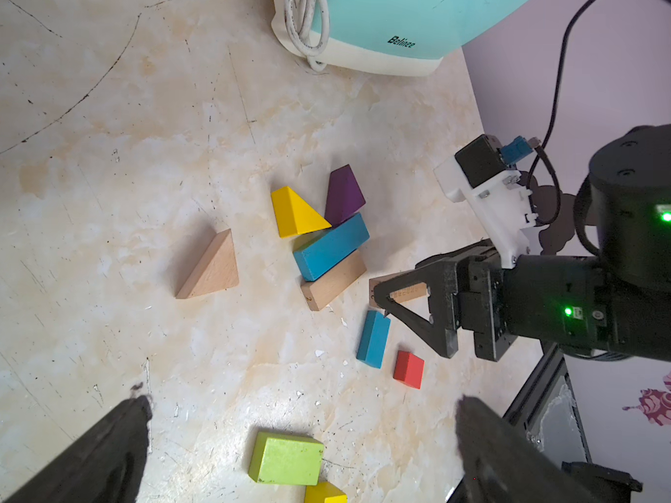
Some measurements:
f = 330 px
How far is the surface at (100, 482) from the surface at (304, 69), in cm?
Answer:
35.7 cm.
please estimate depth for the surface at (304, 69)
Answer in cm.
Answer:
34.3 cm.
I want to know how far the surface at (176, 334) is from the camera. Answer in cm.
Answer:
23.2 cm.
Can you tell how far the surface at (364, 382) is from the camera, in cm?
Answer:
35.5 cm.
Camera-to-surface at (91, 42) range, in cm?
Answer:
20.7 cm.
